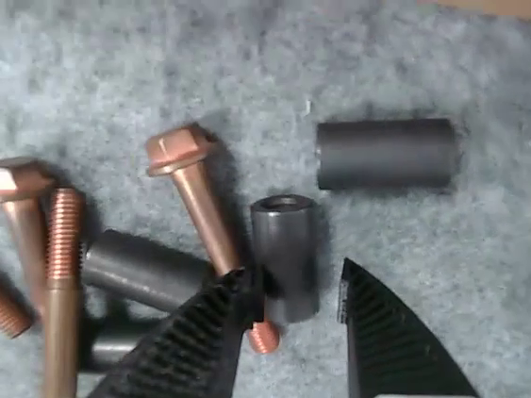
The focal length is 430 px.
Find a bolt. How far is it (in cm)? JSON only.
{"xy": [25, 179], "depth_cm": 12.1}
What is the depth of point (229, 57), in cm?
11.6
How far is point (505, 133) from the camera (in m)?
0.115
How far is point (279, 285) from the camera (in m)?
0.118
